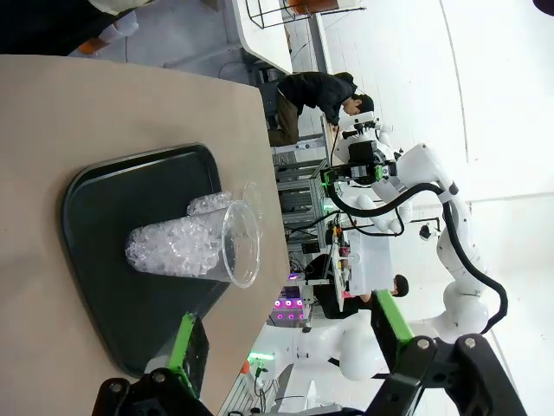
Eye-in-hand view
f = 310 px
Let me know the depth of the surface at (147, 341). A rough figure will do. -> About 15in.
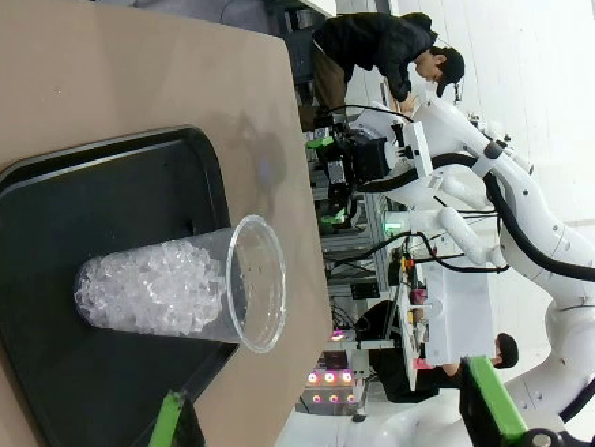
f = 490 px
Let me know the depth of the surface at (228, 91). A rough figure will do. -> About 25in.
